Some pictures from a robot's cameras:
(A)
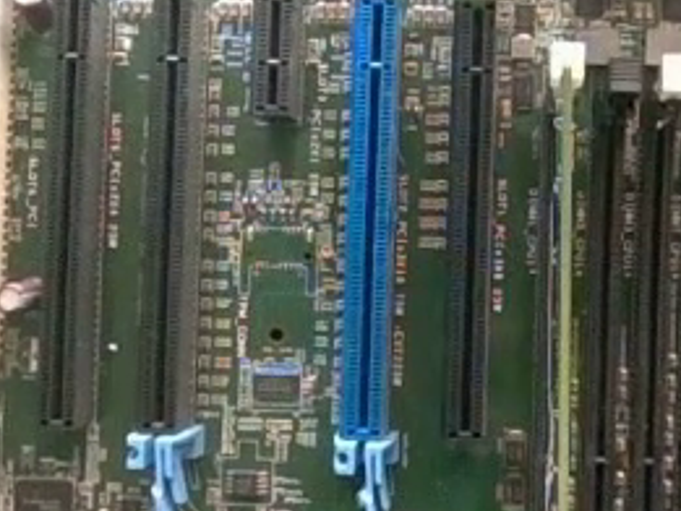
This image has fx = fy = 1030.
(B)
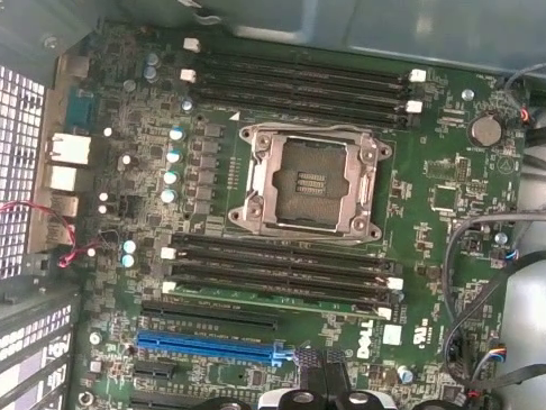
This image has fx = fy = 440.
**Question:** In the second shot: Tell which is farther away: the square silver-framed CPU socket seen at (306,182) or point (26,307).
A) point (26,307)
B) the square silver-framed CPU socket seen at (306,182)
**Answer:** B

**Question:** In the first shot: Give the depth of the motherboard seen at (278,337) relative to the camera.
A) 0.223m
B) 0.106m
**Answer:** A

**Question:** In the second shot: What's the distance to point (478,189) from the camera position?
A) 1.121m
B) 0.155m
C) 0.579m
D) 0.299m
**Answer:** D

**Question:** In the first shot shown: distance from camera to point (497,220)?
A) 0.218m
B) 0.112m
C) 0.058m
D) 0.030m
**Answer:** A

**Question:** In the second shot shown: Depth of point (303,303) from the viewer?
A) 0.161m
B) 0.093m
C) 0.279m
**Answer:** C

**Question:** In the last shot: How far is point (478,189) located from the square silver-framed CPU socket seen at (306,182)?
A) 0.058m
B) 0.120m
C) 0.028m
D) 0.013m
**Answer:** B

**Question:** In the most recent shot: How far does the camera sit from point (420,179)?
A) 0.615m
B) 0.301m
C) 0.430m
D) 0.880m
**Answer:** B

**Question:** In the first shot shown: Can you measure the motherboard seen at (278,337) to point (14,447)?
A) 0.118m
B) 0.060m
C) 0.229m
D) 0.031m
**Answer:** B

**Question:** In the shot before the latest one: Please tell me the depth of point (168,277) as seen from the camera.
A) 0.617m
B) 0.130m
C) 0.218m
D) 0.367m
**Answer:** C

